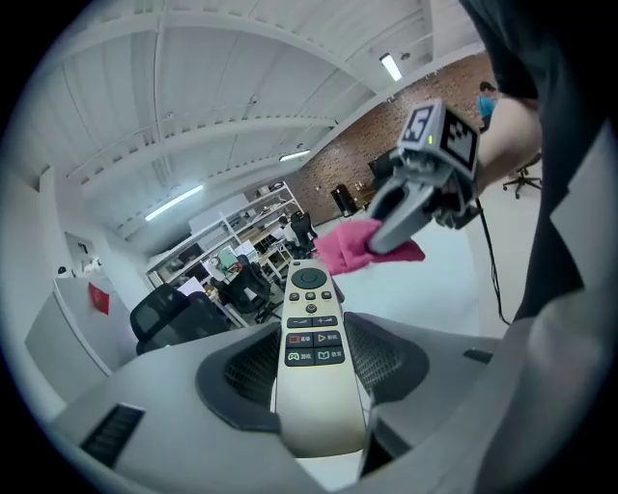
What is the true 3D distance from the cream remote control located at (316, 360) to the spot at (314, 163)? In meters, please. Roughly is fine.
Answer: 5.53
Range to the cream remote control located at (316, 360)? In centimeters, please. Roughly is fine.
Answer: 8
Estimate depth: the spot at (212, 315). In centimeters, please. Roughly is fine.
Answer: 66
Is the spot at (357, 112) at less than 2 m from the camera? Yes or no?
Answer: No
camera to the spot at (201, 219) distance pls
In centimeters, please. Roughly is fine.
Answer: 345
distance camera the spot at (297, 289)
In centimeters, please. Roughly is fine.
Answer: 12
